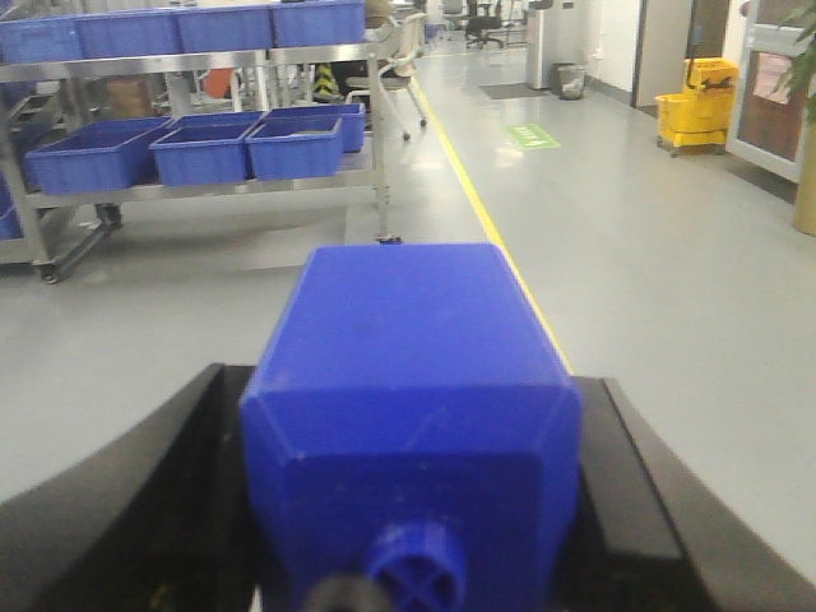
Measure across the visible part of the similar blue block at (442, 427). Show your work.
Actual span ≈ 4.3 cm
Opposite edges: (241, 427), (579, 427)
Apparent span = 579 - 241 = 338 px
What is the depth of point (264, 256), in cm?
277.8
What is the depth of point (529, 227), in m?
2.926
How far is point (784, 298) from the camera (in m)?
2.222
